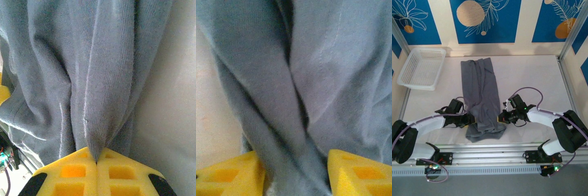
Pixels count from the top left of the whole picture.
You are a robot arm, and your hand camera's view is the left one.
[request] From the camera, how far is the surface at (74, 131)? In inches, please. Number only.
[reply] 4.7
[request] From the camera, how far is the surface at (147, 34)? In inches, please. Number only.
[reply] 2.9
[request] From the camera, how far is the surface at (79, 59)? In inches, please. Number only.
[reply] 4.0
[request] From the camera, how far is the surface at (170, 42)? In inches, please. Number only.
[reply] 3.2
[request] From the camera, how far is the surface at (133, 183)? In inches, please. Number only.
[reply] 2.3
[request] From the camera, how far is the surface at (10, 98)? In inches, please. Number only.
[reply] 6.8
